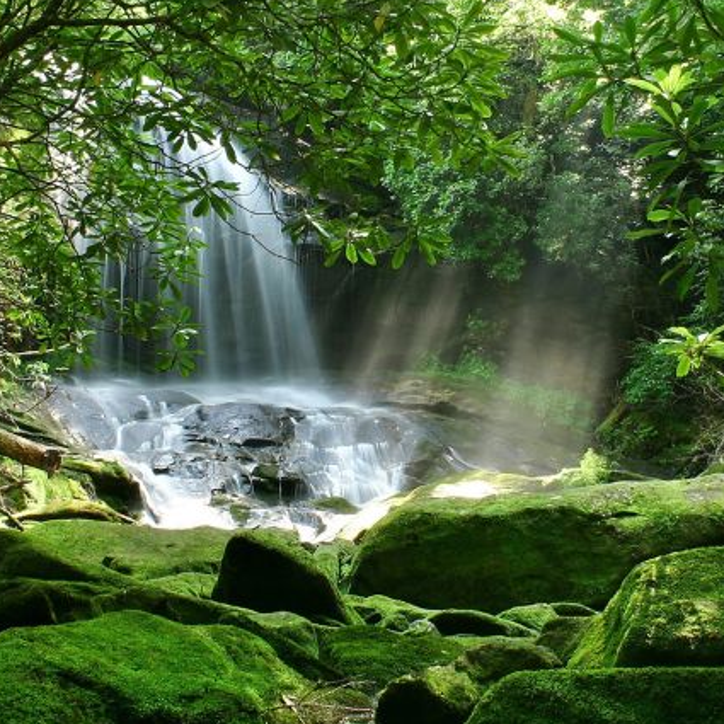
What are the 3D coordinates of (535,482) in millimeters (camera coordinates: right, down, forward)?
(2085, 1450, 10848)

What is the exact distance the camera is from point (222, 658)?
12.6 feet

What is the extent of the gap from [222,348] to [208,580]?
1977cm

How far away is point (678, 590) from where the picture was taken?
3.79 meters

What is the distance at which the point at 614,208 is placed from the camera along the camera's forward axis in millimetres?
19525

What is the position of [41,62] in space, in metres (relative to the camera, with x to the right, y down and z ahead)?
(-1.26, -1.18, 3.35)

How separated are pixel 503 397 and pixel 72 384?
9.79 meters

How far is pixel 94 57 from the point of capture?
3625 mm

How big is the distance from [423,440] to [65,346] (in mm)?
13042

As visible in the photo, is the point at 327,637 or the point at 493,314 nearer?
the point at 327,637

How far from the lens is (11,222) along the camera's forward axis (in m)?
5.00

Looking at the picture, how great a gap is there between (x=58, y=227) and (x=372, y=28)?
2751 mm

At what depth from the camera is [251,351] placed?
25.9 meters

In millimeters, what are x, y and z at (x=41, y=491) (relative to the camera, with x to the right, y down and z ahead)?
(-3522, 1423, 9575)

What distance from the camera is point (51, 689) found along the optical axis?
325 centimetres

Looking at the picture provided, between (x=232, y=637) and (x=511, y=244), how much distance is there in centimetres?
1824

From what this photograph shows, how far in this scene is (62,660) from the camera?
135 inches

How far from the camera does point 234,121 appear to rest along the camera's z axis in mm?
3752

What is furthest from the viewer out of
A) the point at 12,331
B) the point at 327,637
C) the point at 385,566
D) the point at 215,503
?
the point at 215,503

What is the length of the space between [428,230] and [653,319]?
1843cm

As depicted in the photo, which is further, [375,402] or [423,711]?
[375,402]

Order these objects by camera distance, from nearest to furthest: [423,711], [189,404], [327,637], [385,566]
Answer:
[423,711] → [327,637] → [385,566] → [189,404]

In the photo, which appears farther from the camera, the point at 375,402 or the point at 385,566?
the point at 375,402
